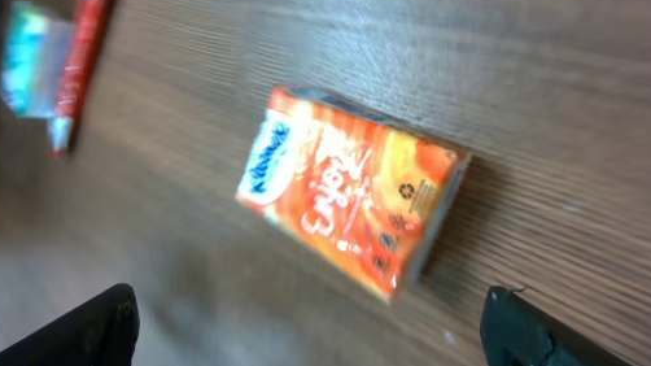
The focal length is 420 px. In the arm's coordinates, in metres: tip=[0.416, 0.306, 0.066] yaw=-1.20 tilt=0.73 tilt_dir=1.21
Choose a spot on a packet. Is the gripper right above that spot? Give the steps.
Packet: at (349, 182)
Spot straight below the gripper: (388, 267)
Gap right in the image ≈ -0.012 m
Gap up in the image ≈ 0.026 m
Image right, in the arm's axes = (cos(yaw), sin(yaw)) = (cos(-1.20), sin(-1.20)) = (0.362, -0.932)
Image up, in the arm's axes = (-sin(yaw), cos(yaw)) = (0.932, 0.362)
Move = gap right * image right + gap up * image up = -0.012 * (0.362, -0.932) + 0.026 * (0.932, 0.362) = (0.020, 0.021) m
Target = tip + move = (0.416, 0.306) + (0.020, 0.021) = (0.436, 0.327) m
Length of the move = sqrt(0.020^2 + 0.021^2) = 0.029 m
Lined up (within 0.02 m)? 0.029 >= 0.02, so no
